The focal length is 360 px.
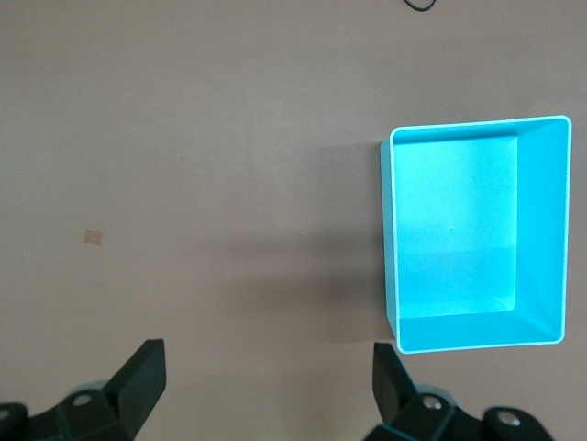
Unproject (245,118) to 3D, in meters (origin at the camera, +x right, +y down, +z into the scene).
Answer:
(-0.080, -0.164, 0.565)

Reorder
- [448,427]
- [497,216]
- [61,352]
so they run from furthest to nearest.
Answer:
[61,352] → [497,216] → [448,427]

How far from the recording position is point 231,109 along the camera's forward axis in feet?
1.847

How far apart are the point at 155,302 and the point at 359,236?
14.35 inches

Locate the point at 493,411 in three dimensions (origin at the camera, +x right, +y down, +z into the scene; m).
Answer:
(0.057, 0.054, 0.100)

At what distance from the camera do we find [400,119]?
562 mm

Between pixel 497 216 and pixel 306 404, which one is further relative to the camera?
pixel 306 404

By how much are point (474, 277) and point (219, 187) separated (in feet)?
1.480

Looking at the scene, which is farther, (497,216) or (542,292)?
(497,216)

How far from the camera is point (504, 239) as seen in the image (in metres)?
0.586

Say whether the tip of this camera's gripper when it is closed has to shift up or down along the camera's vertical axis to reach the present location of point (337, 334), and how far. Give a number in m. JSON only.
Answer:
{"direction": "down", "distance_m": 0.134}

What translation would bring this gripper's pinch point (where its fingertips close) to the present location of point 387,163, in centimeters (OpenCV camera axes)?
(14.2, -14.3, 34.4)

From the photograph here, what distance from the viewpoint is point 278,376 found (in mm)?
618

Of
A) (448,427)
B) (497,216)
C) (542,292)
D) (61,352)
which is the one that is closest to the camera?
(448,427)

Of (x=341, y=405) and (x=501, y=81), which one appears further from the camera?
(x=341, y=405)

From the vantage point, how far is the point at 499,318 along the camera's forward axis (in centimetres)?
58.2

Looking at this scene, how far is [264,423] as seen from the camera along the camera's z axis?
62.9 cm

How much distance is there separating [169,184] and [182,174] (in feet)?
0.089

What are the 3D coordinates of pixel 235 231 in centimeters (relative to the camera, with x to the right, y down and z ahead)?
(-10.0, 1.5, 58.7)

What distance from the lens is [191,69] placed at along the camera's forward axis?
0.556 metres

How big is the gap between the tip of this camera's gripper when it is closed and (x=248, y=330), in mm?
467

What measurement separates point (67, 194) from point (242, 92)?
335mm

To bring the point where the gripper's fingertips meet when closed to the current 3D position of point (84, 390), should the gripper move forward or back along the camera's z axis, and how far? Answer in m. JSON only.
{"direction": "back", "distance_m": 0.053}

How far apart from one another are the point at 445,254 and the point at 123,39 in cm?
62.2

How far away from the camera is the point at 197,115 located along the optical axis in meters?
0.565

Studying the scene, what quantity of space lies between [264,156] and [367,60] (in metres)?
0.220

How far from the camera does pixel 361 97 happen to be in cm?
55.8
